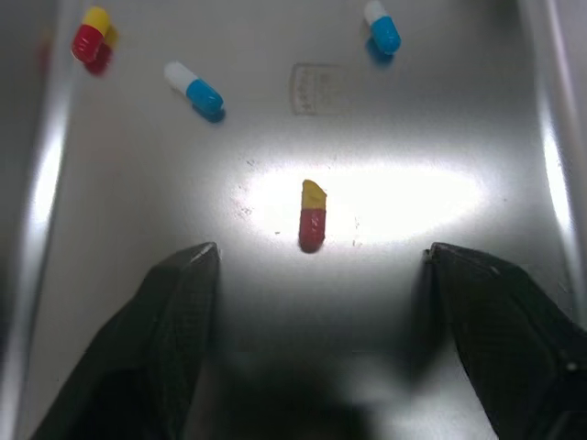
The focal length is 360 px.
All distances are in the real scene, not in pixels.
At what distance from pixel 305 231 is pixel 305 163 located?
0.02 meters

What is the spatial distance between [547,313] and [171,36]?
13.4cm

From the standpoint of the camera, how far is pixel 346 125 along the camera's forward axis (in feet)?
0.39

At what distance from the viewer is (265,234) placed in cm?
10.8

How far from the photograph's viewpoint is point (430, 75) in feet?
0.40

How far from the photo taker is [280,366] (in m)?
0.10

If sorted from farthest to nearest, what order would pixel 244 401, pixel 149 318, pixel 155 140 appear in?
1. pixel 155 140
2. pixel 244 401
3. pixel 149 318

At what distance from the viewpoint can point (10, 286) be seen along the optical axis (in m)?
0.10

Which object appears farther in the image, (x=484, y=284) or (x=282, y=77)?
(x=282, y=77)

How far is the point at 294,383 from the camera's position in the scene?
9.7 centimetres

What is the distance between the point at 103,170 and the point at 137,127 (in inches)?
0.68

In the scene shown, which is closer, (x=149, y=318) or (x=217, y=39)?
(x=149, y=318)

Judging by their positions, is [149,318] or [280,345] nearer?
[149,318]

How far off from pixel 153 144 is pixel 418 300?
94 millimetres

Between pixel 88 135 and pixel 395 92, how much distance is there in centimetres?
10.2

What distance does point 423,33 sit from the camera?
0.411 ft

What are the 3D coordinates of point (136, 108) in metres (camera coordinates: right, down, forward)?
(-0.053, -0.037, 0.118)

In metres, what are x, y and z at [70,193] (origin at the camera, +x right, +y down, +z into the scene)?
(-0.071, -0.008, 0.112)

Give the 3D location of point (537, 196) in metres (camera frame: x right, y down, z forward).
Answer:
(0.073, -0.007, 0.110)

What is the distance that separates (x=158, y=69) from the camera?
4.77 inches

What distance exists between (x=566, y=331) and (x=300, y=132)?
0.280 ft

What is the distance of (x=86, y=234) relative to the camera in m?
0.11

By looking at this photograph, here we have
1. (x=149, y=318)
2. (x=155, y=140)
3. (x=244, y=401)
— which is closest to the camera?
(x=149, y=318)
